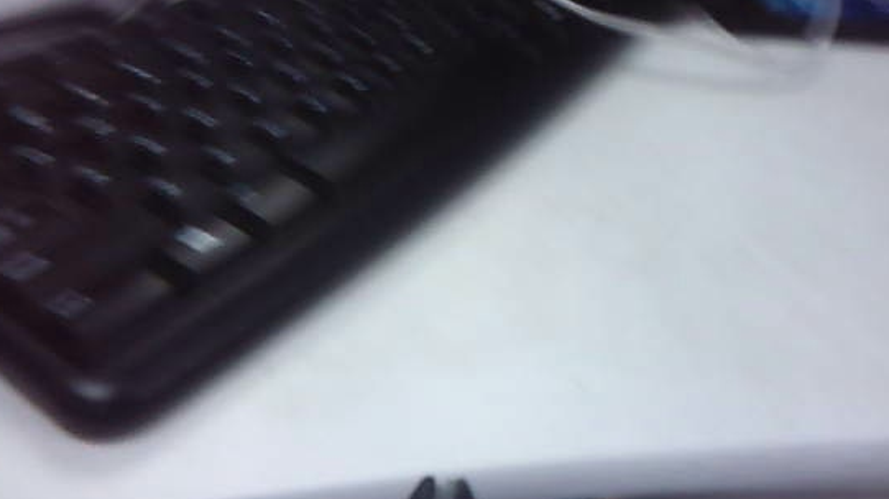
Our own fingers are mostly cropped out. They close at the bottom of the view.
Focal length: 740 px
(1) What distance along the pointing axis separates the jaws from the black keyboard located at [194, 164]? Report lengths in centimeters. Just the number.
Solution: 11.8
(2) Please report the left/right offset of the black keyboard from the gripper. Report lengths in centimeters. Just the number. Count right as positive.
Solution: -8.1
